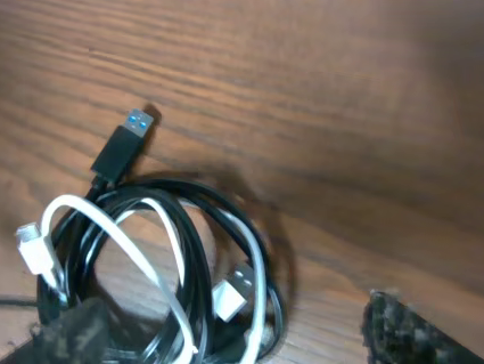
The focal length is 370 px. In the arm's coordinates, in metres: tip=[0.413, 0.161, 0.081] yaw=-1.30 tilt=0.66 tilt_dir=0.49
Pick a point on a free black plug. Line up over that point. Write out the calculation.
Free black plug: at (115, 148)
Where the gripper would land: (256, 316)
Offset right in the picture ~ -0.072 m
Offset up in the picture ~ 0.080 m
Picture right, in the arm's axes = (cos(yaw), sin(yaw)) = (cos(-1.30), sin(-1.30)) = (0.267, -0.964)
Picture up, in the arm's axes = (-sin(yaw), cos(yaw)) = (0.964, 0.267)
Move = offset right * picture right + offset up * picture up = -0.072 * (0.267, -0.964) + 0.080 * (0.964, 0.267) = (0.058, 0.091) m
Goal = tip + move = (0.413, 0.161) + (0.058, 0.091) = (0.471, 0.252) m
Length of the move = sqrt(0.058**2 + 0.091**2) = 0.108 m
Lined up to begin with (within 0.02 m)? 0.108 >= 0.02, so no
